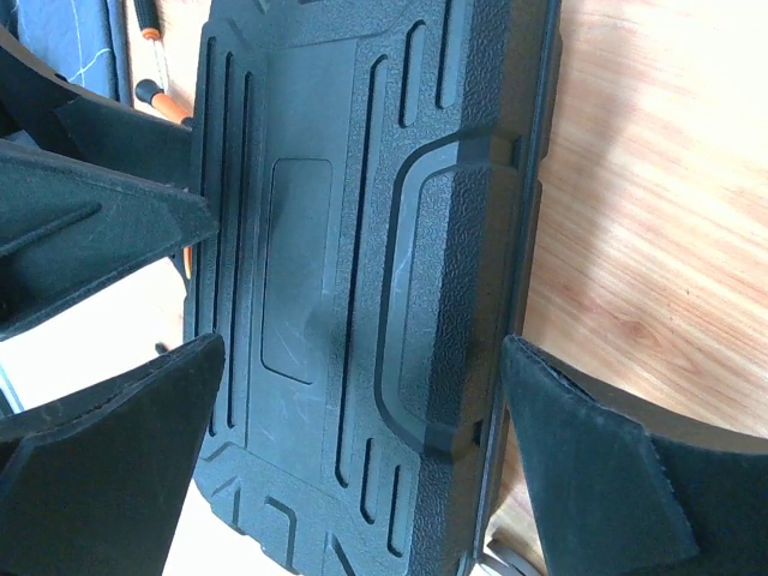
the tool case at 372,135 depth (from camera) ... 147 mm
